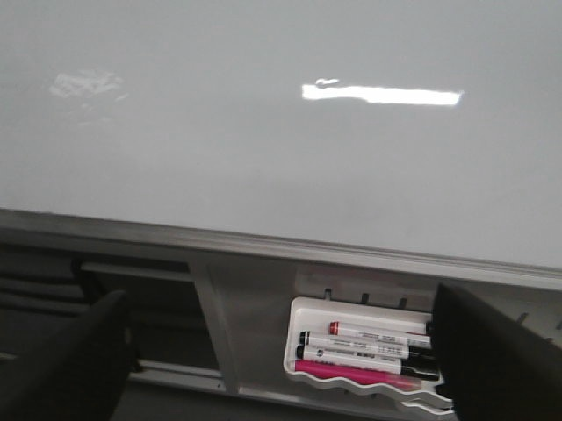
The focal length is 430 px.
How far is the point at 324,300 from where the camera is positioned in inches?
18.86

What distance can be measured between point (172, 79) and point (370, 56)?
0.15 m

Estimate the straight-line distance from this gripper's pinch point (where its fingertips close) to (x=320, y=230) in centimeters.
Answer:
24.4

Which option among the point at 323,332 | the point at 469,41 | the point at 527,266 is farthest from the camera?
the point at 323,332

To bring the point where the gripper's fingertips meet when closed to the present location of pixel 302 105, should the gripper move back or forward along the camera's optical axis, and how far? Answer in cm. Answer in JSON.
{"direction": "forward", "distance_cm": 21.9}

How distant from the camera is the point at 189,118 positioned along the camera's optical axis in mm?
351

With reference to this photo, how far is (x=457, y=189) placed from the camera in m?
0.34

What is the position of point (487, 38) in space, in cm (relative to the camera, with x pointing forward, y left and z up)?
(30.8, -14.4, 11.6)

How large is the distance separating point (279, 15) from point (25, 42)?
0.694 ft

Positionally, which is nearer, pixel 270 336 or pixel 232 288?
pixel 232 288

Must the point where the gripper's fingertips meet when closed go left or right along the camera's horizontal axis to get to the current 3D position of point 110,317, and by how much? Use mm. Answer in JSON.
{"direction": "left", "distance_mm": 40}

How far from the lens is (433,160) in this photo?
0.33m

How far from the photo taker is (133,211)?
1.240 feet

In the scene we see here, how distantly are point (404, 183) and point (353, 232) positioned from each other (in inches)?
2.26

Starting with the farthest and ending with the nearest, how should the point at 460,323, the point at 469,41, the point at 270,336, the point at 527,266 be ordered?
the point at 270,336 → the point at 527,266 → the point at 469,41 → the point at 460,323

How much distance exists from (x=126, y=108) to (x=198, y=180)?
83mm

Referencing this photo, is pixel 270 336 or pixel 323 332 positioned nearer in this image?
pixel 323 332

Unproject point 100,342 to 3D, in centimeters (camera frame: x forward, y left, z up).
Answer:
(9.0, 3.8, -2.9)

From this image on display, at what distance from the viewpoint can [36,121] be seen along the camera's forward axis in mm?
371

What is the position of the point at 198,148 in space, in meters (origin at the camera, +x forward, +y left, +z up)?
(0.356, 0.071, 0.044)

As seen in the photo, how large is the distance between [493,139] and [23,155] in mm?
390

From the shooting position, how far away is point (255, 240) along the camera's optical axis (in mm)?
368

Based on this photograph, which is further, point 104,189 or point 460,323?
point 104,189

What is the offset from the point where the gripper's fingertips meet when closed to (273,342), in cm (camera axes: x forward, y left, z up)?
(44.8, 1.5, -15.3)

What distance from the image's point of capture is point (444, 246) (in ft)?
1.15

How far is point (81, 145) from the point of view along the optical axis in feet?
1.22

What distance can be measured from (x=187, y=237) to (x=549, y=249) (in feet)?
0.96
